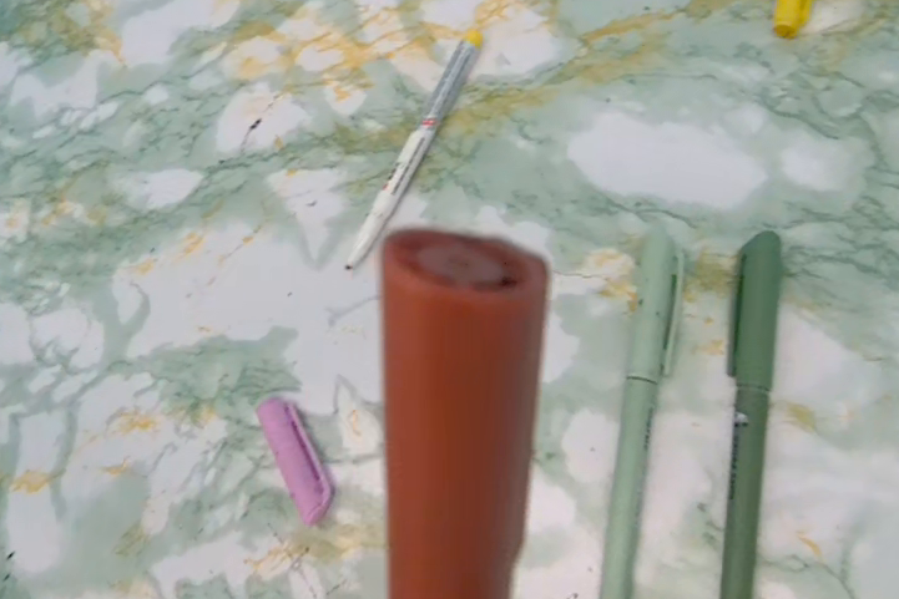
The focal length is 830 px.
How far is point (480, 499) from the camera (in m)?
0.07
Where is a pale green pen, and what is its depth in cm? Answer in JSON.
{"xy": [640, 414], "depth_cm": 32.0}
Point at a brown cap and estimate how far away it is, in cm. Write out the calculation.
Location: (453, 482)
Edge pixels: (385, 467), (530, 467)
Size in pixels = 530 - 385 = 145 px
Actual size ≈ 1.2 cm
Distance from the camera = focal length × actual size / size in pixels = 830 × 1.2 / 145 = 6.9 cm
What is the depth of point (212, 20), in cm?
52.0
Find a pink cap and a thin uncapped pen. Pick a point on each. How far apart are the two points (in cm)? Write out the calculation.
Pink cap: at (297, 457), depth ≈ 37.2 cm
Thin uncapped pen: at (415, 152), depth ≈ 41.4 cm
Gap in the image plane ≈ 14.1 cm
Depth gap = 41.4 - 37.2 = 4.2 cm
Total distance = √(gap in the image plane² + depth gap²) = √(14.1² + 4.2²) = 14.7 cm
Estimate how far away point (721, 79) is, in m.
0.37
